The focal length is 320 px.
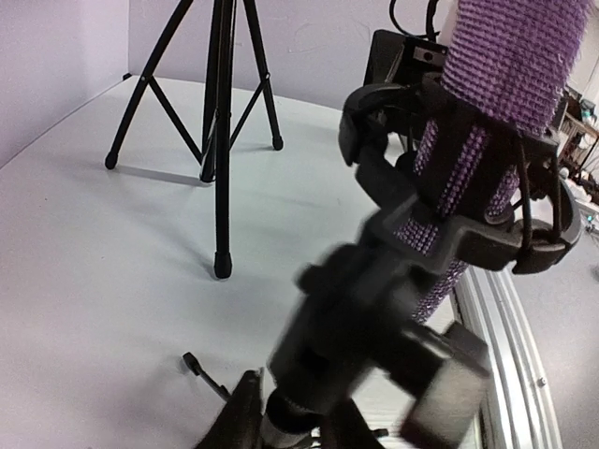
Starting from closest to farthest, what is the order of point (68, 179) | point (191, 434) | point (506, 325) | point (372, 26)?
point (191, 434) → point (506, 325) → point (68, 179) → point (372, 26)

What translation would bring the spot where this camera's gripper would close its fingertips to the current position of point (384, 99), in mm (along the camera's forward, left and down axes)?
(37, -41, -105)

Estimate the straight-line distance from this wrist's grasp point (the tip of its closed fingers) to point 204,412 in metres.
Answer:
0.174

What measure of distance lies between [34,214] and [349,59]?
72.9 cm

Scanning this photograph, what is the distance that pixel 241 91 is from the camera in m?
0.734

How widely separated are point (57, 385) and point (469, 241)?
309 mm

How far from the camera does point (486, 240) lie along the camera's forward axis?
0.097 meters

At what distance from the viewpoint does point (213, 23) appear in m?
0.271

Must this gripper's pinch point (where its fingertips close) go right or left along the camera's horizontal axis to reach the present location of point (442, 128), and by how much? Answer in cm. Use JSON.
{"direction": "right", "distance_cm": 5.2}

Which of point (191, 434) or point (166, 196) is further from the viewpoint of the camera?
point (166, 196)

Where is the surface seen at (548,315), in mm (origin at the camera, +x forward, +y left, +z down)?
(344, -375, 140)

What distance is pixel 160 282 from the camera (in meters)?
0.302

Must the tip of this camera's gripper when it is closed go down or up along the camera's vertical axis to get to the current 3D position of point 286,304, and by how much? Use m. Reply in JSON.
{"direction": "down", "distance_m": 0.032}

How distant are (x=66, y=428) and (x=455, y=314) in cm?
41.3

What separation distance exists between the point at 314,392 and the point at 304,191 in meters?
0.409

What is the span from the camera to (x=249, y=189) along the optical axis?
44.3 centimetres

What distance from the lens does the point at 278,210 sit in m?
0.419

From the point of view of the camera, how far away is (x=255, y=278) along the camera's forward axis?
1.081ft

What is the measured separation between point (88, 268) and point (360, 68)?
72.4cm

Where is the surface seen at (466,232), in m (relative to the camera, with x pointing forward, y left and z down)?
(0.097, -0.059, 0.004)

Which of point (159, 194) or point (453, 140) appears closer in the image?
point (453, 140)

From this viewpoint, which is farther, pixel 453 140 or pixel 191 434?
pixel 191 434

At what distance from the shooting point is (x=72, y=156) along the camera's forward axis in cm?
42.9

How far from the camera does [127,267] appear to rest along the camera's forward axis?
0.307m

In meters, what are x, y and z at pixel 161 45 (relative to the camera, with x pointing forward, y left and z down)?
(0.308, 0.148, -0.199)

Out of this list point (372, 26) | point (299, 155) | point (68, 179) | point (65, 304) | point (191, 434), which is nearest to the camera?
point (191, 434)

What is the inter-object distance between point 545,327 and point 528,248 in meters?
0.373
